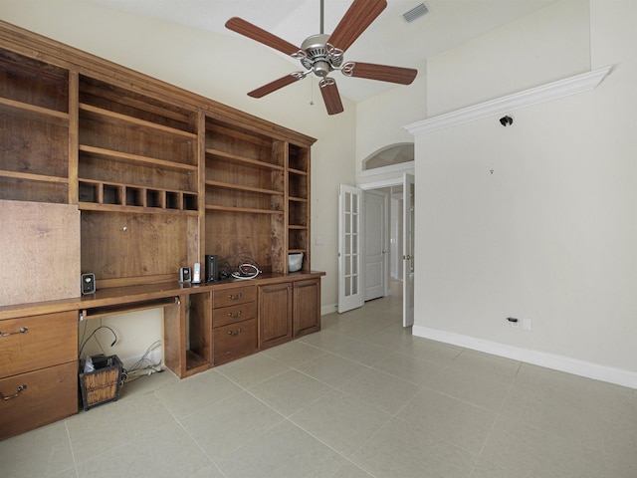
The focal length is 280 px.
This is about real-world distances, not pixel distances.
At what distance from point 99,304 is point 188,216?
1.19 metres

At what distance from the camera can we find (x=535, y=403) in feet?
7.46

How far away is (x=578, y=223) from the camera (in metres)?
2.79

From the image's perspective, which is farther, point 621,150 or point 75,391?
point 621,150

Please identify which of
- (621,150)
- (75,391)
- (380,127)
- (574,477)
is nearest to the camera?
(574,477)

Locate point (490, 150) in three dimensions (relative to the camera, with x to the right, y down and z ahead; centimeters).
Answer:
(201, -103, 330)

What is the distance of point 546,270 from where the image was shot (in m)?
2.96

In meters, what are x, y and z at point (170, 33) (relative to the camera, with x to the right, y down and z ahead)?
(-1.57, -2.18, 2.99)

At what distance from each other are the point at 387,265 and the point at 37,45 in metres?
6.14

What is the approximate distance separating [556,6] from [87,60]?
14.7 ft

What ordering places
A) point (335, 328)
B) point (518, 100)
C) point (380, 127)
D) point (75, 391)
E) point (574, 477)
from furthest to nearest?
point (380, 127), point (335, 328), point (518, 100), point (75, 391), point (574, 477)

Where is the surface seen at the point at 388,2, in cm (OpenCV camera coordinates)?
(72, -241, 287)

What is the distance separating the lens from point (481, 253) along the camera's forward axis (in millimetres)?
3375

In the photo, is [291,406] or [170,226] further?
[170,226]

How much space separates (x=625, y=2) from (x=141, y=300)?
200 inches

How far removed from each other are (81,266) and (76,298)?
1.35ft

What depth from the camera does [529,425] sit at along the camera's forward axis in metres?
2.00

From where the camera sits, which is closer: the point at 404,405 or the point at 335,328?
the point at 404,405

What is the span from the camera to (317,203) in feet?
15.3

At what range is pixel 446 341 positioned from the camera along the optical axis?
11.9ft

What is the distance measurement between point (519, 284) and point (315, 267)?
2763 mm

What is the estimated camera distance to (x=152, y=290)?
249cm

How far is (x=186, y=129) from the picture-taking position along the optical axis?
3.11m
